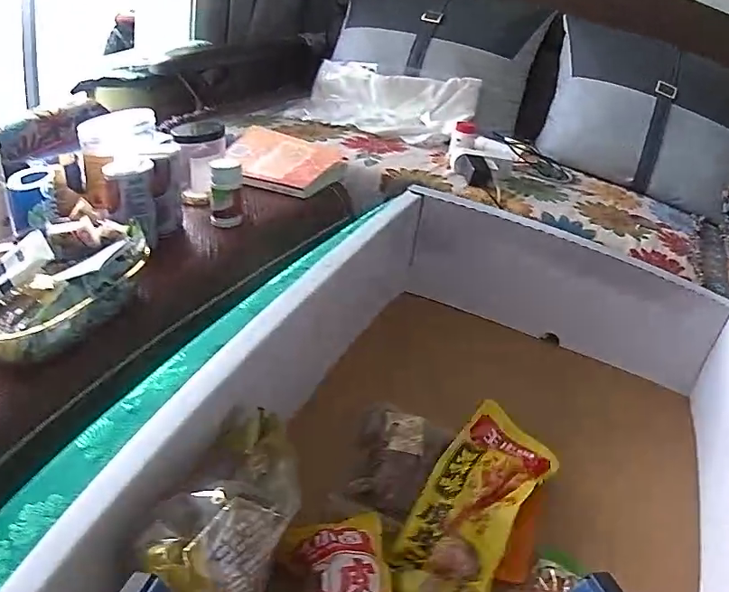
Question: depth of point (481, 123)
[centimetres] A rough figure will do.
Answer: 136 cm.

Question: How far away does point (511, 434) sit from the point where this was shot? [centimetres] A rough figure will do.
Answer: 32 cm.

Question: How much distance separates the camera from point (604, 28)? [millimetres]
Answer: 1268 mm.

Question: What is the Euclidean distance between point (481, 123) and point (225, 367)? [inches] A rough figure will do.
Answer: 50 in.

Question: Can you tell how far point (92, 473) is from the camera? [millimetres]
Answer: 305 mm.

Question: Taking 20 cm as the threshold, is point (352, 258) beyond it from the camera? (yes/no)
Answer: Yes.

